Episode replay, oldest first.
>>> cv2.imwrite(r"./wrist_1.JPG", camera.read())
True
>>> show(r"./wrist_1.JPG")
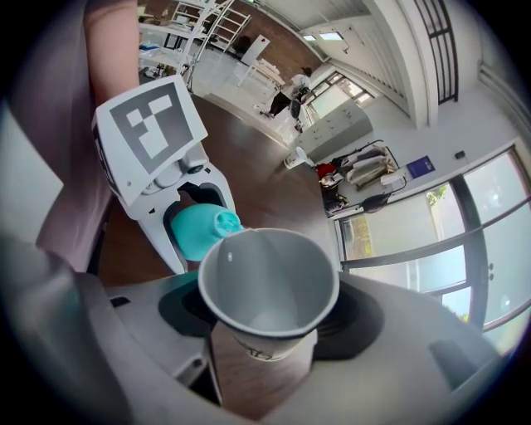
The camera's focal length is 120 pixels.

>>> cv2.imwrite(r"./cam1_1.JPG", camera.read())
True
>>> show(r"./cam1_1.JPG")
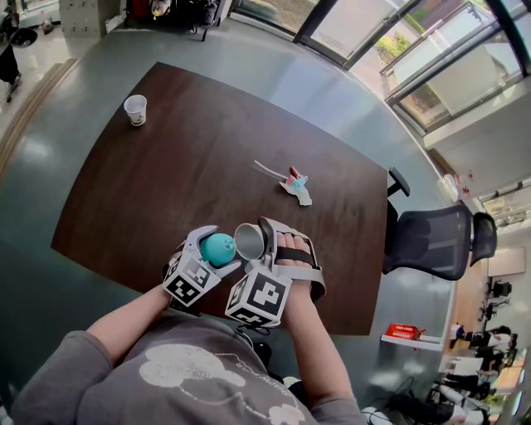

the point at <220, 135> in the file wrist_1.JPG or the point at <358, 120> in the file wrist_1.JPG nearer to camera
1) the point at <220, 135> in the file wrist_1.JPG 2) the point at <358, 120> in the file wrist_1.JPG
1) the point at <220, 135> in the file wrist_1.JPG
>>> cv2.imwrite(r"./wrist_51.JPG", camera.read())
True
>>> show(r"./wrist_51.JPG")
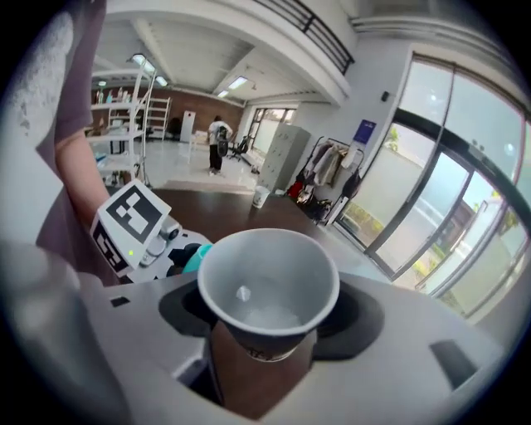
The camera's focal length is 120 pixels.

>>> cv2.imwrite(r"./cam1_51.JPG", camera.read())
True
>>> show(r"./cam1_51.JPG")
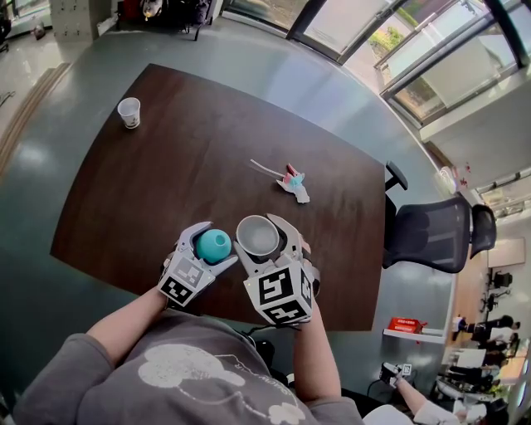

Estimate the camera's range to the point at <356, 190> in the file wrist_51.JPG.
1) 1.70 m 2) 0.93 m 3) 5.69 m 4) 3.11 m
1) 1.70 m
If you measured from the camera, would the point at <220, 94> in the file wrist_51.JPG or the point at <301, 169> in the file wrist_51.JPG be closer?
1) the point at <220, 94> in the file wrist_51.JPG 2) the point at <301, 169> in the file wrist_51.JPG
2) the point at <301, 169> in the file wrist_51.JPG
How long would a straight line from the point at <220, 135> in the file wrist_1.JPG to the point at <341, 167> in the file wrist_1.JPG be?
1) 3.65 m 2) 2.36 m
2) 2.36 m
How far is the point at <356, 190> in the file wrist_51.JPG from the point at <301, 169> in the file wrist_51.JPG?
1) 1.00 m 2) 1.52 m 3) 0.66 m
2) 1.52 m
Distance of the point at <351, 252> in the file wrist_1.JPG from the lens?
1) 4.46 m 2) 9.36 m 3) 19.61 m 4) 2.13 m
4) 2.13 m
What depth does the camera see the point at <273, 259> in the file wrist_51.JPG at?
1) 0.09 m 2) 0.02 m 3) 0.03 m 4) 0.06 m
1) 0.09 m
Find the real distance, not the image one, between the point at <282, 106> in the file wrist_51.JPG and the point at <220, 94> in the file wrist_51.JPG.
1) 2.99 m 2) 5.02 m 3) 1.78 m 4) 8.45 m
1) 2.99 m
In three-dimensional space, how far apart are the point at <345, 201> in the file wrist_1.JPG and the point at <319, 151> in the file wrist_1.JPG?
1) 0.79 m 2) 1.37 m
2) 1.37 m
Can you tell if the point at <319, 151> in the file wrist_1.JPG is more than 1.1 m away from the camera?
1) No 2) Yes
2) Yes
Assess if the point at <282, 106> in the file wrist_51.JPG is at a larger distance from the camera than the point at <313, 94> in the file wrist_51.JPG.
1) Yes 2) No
1) Yes
